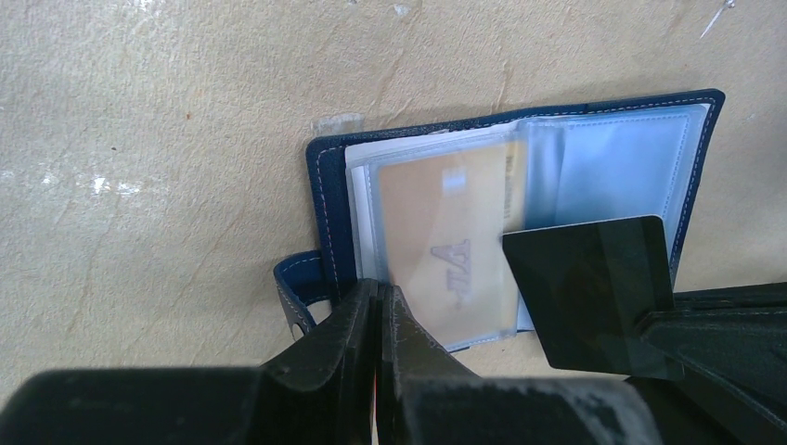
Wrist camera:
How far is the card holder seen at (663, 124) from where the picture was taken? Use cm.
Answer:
14.9
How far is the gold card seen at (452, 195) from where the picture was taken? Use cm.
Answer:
14.6
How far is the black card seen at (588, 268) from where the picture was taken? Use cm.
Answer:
14.9
